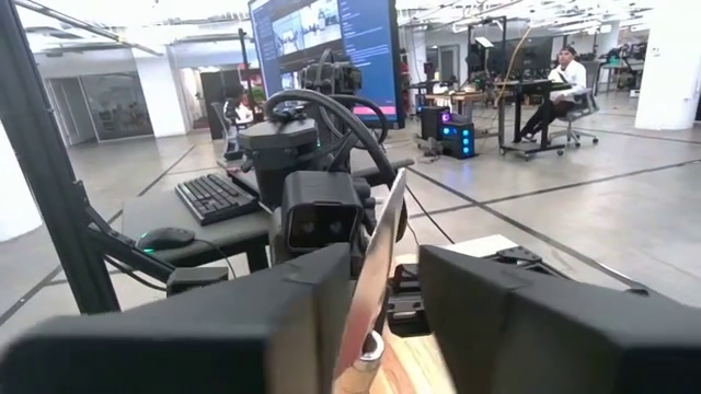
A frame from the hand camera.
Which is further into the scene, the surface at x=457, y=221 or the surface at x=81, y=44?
the surface at x=81, y=44
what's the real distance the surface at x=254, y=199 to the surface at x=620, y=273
approximately 2.28 metres
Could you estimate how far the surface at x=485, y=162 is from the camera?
approximately 4.68 metres
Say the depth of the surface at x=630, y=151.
approximately 4.53 metres
